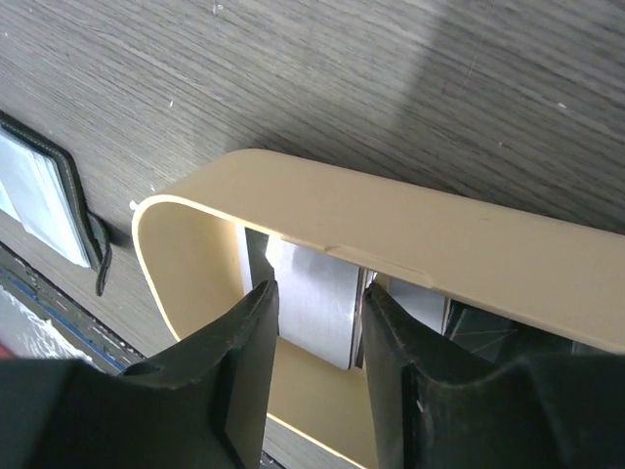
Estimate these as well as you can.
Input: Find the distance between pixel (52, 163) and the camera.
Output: Pixel (52, 163) has a depth from the camera of 23.9 centimetres.
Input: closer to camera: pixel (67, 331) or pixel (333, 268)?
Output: Comparing how far pixel (67, 331) and pixel (333, 268) are from the camera, the nearer is pixel (333, 268).
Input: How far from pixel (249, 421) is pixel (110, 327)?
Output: The Euclidean distance from pixel (110, 327) to pixel (249, 421) measures 32.6 centimetres.
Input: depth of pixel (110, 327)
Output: The picture puts pixel (110, 327) at a depth of 37.6 centimetres.
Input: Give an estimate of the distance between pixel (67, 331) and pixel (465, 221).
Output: A straight line from pixel (67, 331) to pixel (465, 221) would be 46.8 centimetres long.
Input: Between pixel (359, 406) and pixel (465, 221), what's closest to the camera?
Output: Between pixel (359, 406) and pixel (465, 221), the one more in the foreground is pixel (465, 221).
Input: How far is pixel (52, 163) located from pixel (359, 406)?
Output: The vector from pixel (52, 163) to pixel (359, 406) has a length of 20.9 centimetres.
